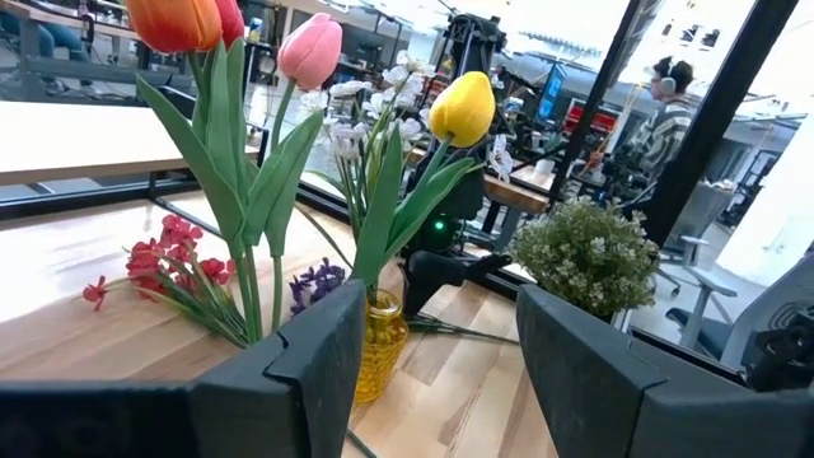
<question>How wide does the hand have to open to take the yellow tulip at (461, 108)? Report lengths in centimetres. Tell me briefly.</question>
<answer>Somewhere near 3.9cm.</answer>
